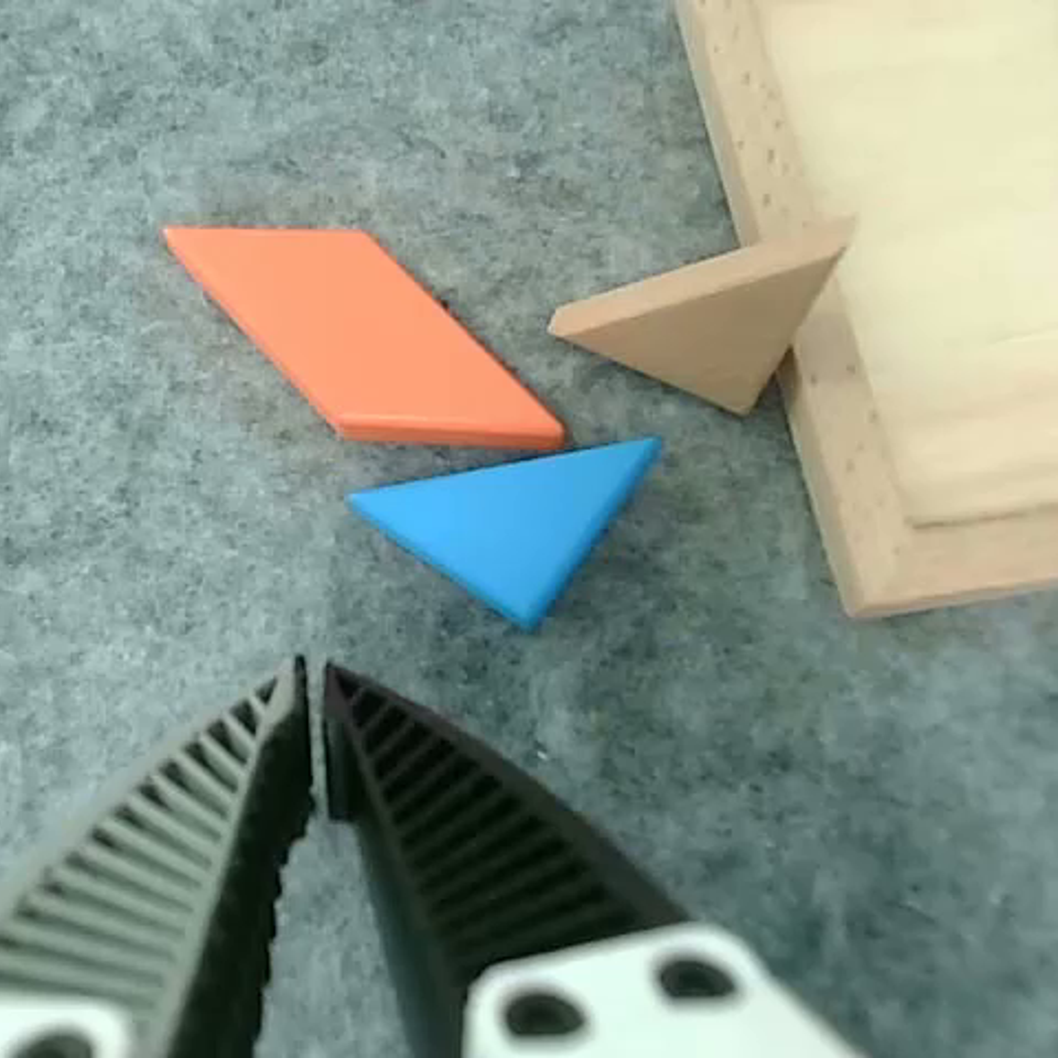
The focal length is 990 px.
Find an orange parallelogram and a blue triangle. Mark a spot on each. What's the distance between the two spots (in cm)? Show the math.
Orange parallelogram: pixel (373, 351), depth ≈ 15.7 cm
Blue triangle: pixel (510, 530), depth ≈ 14.7 cm
Gap across the image ≈ 3.5 cm
Depth gap = 15.7 − 14.7 = 1.0 cm
Straight-line distance = √(gap across the image² + depth gap²) = √(3.5² + 1.0²) = 3.6 cm
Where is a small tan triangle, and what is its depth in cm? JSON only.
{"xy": [710, 325], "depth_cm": 14.6}
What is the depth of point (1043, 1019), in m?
0.133
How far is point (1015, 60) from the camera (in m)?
0.169
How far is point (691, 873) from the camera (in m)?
0.142
